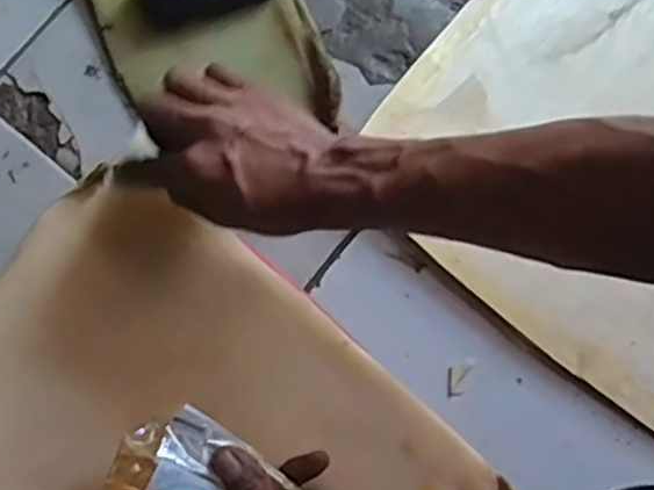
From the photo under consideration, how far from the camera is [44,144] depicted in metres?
0.566

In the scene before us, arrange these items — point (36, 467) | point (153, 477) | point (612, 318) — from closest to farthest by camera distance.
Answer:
point (153, 477), point (36, 467), point (612, 318)

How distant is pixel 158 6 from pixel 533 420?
0.412 m

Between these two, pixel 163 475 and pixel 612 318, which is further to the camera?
pixel 612 318

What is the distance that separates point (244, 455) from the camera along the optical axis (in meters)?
0.431

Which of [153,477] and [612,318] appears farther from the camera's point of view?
[612,318]

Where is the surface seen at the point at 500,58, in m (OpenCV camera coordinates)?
(0.128, -0.140, 0.583)

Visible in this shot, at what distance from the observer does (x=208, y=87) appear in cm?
45.2

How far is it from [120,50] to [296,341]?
26.8 centimetres

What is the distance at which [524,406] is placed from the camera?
1.779ft

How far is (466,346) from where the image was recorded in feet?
1.807

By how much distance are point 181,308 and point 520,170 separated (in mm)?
246

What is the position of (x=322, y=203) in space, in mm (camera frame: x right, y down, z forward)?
(-4, -23, 430)

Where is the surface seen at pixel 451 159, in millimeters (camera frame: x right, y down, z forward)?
(62, -43, 389)

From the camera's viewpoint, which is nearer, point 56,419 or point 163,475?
point 163,475

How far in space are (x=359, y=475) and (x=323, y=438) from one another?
0.033 meters

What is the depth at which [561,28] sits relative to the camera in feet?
1.958

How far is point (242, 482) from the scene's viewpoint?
1.387 feet

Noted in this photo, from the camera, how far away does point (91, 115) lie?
57.1 cm

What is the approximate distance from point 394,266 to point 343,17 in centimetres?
20.4

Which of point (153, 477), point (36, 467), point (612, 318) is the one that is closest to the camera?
point (153, 477)

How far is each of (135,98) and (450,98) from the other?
9.47 inches

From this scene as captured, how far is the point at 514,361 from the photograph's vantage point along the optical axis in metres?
0.548
